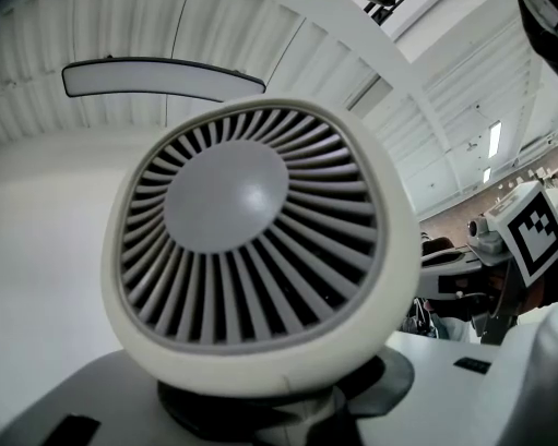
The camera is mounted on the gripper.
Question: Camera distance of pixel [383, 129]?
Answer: ~1.569 m.

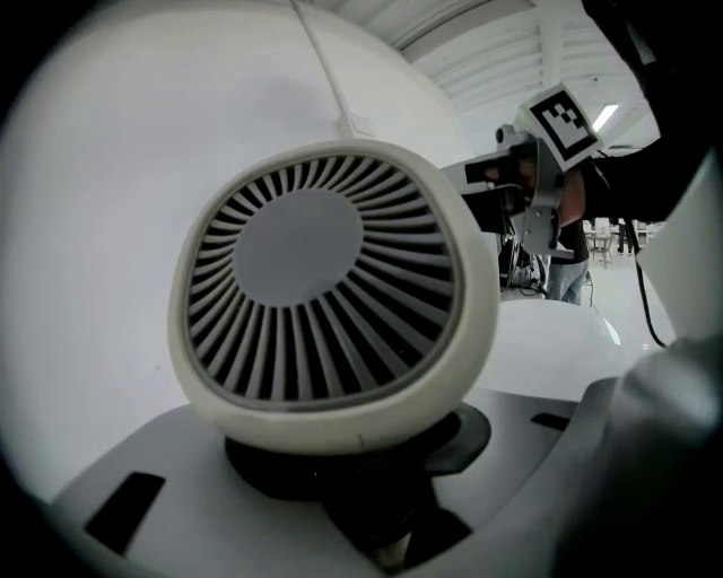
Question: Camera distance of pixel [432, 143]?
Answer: ~0.647 m.

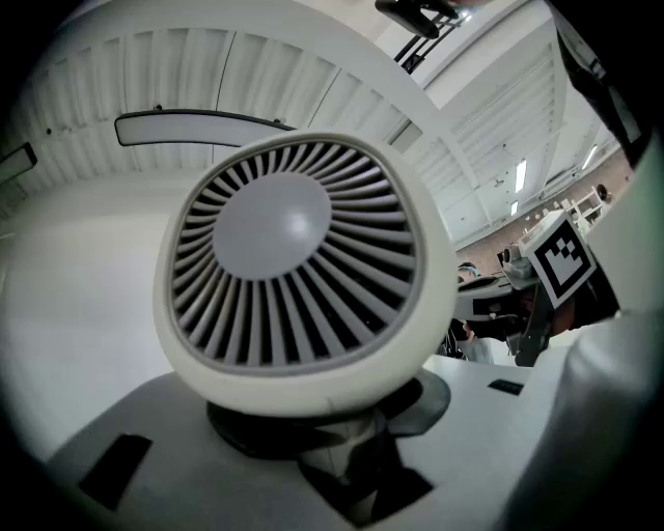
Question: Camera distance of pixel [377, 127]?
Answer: ~1.181 m.

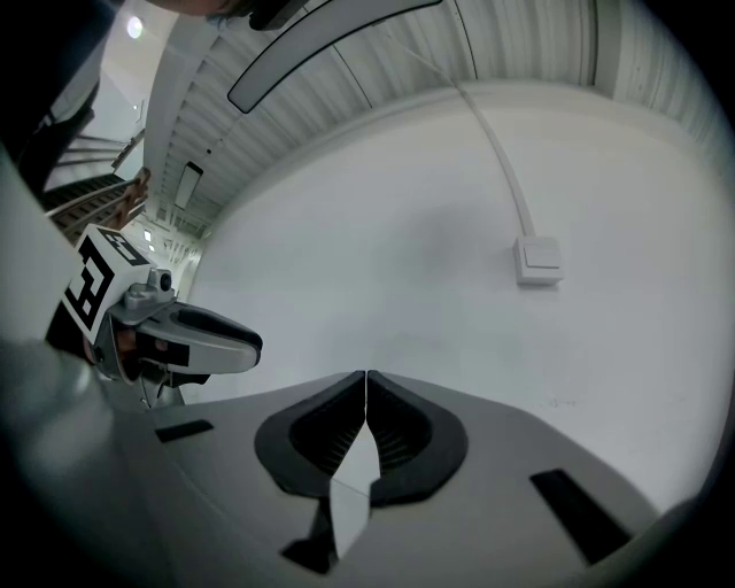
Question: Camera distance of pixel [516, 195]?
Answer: ~0.307 m.

